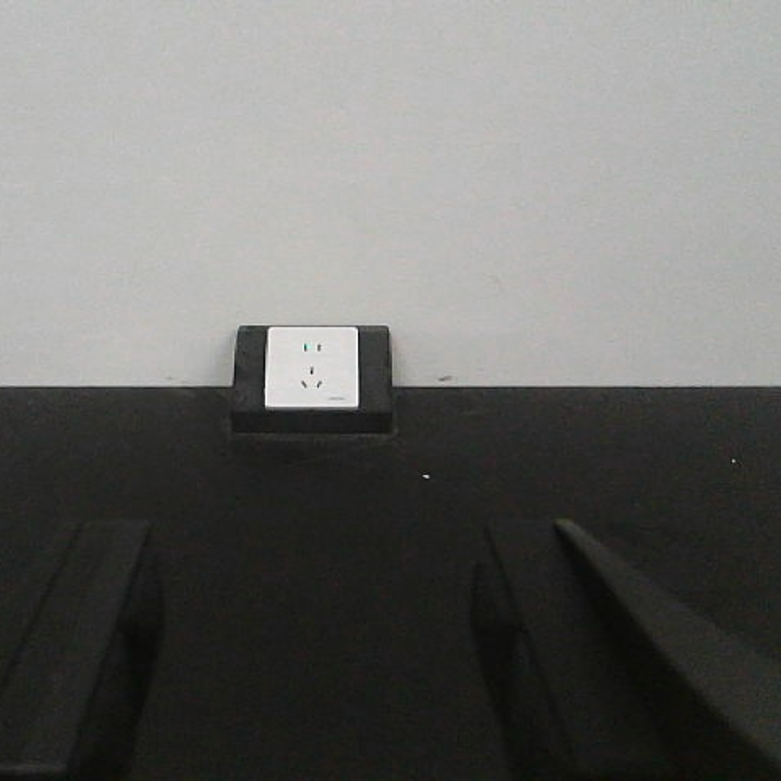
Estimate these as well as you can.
Looking at the picture, what's the actual width of the wall socket box at (305, 378)? Tell me briefly. Around 5.7 in, I'd say.
In this picture, how far from the camera is the wall socket box at (305, 378)? Answer in a sentence. The depth is 28.9 in.
